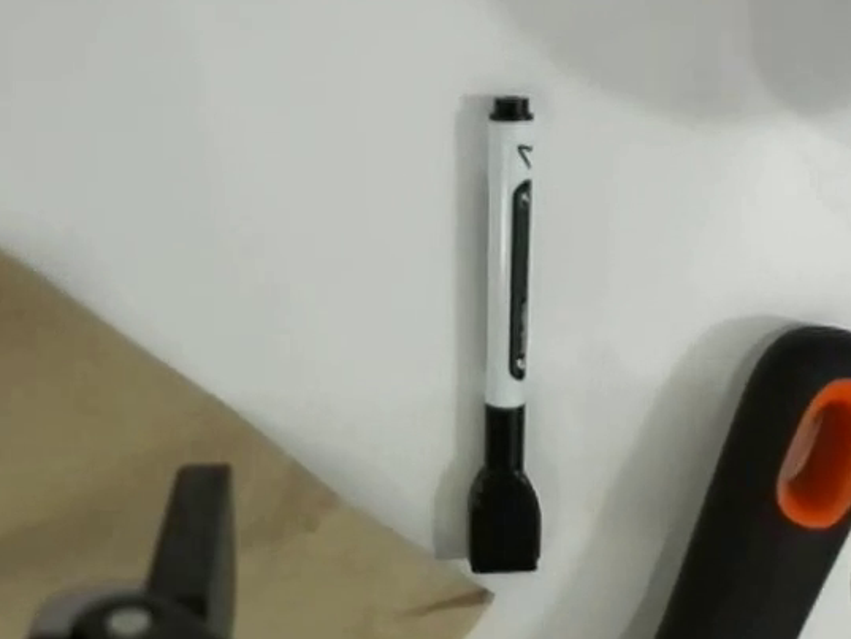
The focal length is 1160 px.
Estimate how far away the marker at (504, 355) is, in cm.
30.1
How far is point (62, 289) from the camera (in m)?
0.286
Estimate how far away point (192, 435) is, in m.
0.298
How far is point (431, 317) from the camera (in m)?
0.294
